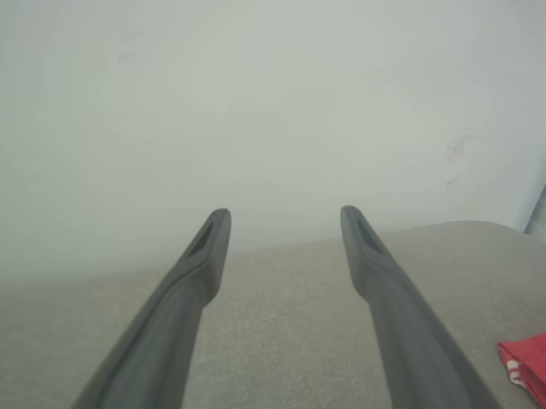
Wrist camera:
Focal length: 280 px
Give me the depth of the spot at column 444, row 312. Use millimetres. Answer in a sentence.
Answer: From the viewpoint of this photo, the spot at column 444, row 312 is 288 millimetres away.
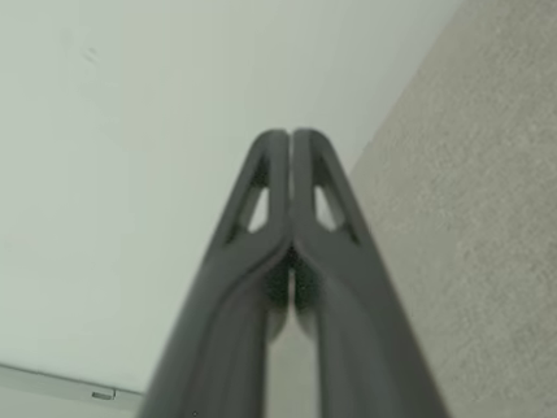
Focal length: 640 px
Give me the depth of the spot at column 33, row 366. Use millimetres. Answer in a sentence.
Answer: From the viewpoint of this photo, the spot at column 33, row 366 is 1017 millimetres away.
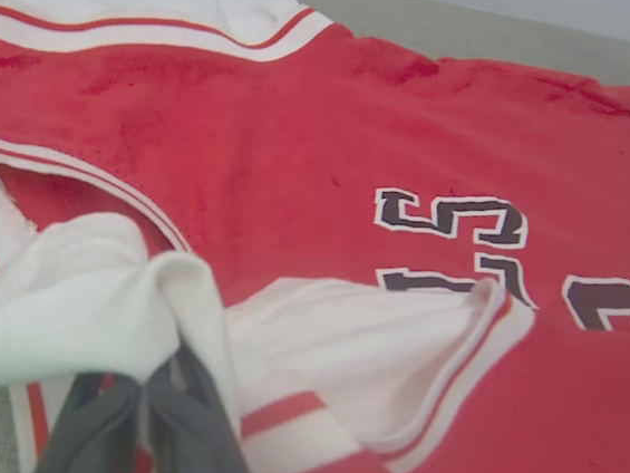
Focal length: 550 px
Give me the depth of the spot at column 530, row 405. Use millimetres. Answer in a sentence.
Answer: From the viewpoint of this photo, the spot at column 530, row 405 is 186 millimetres away.
